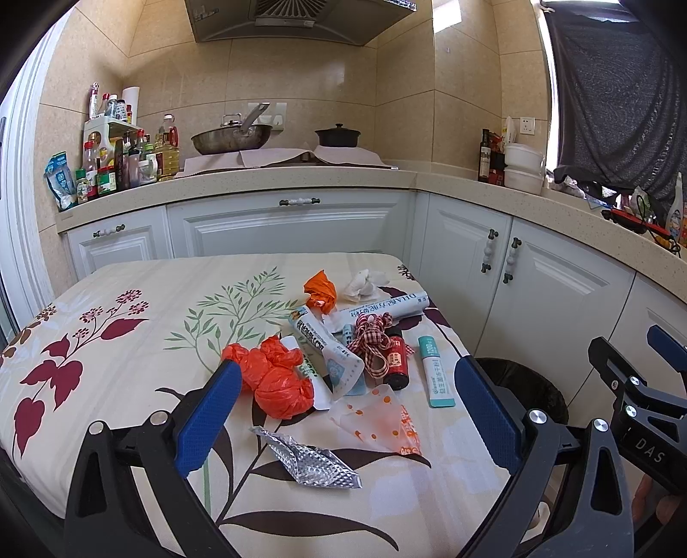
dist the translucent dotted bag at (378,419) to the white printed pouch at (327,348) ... 7.9 centimeters
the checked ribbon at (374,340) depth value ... 23.6 centimeters
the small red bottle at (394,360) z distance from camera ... 23.0 centimeters
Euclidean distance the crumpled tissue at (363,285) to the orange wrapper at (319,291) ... 6.9 centimeters
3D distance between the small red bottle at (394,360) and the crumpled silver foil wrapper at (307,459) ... 11.9 centimeters
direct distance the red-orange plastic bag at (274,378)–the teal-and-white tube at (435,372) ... 14.9 centimeters
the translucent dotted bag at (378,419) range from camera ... 17.8 centimeters
